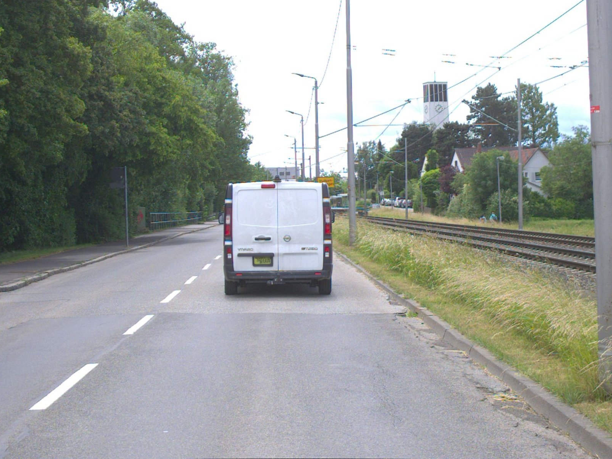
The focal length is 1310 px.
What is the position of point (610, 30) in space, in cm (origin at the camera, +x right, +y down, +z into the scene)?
(216, -140, 931)

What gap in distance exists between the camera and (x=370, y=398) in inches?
420

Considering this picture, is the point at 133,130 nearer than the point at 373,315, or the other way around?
the point at 373,315

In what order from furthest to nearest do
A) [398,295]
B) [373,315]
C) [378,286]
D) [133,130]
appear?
1. [133,130]
2. [378,286]
3. [398,295]
4. [373,315]

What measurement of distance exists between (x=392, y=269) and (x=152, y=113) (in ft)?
79.1

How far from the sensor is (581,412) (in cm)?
929

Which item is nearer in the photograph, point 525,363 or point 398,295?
point 525,363

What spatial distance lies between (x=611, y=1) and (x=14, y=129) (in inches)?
1080

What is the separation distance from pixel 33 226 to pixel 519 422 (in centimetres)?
3928

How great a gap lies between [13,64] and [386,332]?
21.3 metres

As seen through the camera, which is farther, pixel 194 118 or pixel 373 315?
pixel 194 118

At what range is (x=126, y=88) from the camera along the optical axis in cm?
4984

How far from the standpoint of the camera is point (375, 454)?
8236mm

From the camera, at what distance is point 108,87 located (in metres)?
47.4

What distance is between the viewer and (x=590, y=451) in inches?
332

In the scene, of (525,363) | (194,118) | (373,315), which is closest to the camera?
(525,363)

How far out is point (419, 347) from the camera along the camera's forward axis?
14432mm

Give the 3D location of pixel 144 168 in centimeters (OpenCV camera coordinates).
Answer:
(-728, -276, 5908)

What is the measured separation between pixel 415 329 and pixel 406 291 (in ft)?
20.1

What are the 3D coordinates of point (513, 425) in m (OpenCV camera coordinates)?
(1.47, 1.38, 9.29)

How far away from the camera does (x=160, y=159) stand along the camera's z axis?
60.3 m

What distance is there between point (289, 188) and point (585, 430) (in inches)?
509

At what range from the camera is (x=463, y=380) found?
11705mm
